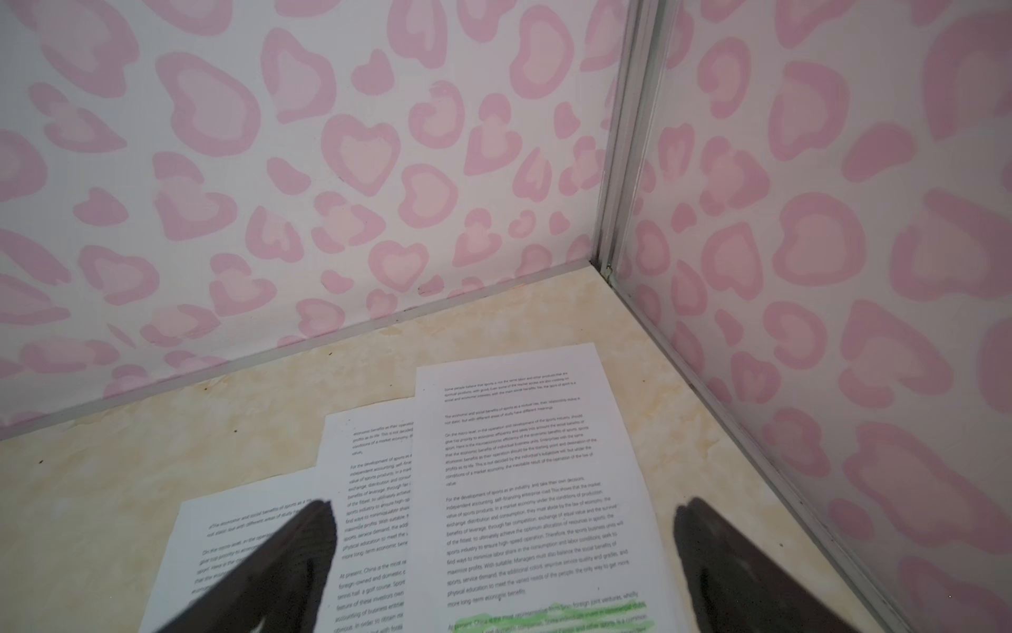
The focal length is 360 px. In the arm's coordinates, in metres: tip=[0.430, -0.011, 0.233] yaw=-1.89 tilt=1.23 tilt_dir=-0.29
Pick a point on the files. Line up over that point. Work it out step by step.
Files: at (520, 466)
Spot straight below the gripper: (522, 617)
Error right in the image ≈ 0.004 m
Error up in the image ≈ 0.103 m
Image right, in the arm's axes = (cos(yaw), sin(yaw)) = (cos(-1.89), sin(-1.89)) = (-0.314, -0.949)
Image up, in the arm's axes = (-sin(yaw), cos(yaw)) = (0.949, -0.314)
Move = error right × image right + error up × image up = 0.004 × (-0.314, -0.949) + 0.103 × (0.949, -0.314) = (0.096, -0.036) m
Goal = tip + move = (0.430, -0.011) + (0.096, -0.036) = (0.526, -0.047) m
Length of the move = √(0.096² + (-0.036)²) = 0.103 m
Lined up already (within 0.02 m)? 0.103 ≥ 0.02, so no
